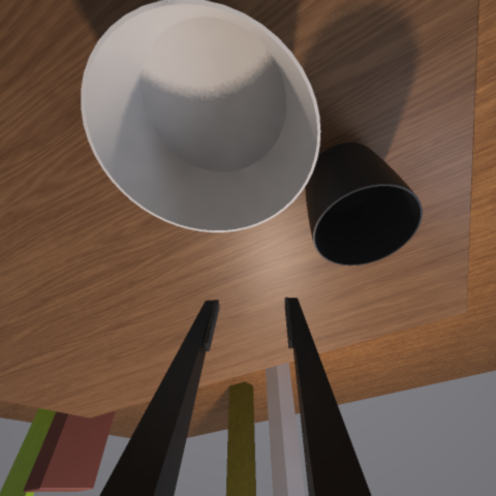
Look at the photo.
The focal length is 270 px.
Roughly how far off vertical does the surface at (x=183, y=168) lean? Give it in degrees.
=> 10
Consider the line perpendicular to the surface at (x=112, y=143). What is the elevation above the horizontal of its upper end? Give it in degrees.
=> 8
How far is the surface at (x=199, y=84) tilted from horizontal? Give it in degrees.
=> 0
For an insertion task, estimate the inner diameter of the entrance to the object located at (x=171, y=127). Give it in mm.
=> 140
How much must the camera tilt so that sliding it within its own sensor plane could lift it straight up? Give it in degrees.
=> 44
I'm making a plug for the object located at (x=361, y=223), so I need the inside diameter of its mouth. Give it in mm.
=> 89
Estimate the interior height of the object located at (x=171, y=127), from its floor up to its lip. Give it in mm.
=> 74
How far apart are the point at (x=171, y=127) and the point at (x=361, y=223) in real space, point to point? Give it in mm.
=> 207
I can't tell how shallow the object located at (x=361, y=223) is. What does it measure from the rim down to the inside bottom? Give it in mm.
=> 74
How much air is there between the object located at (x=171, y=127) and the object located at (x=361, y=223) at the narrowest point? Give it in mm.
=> 24
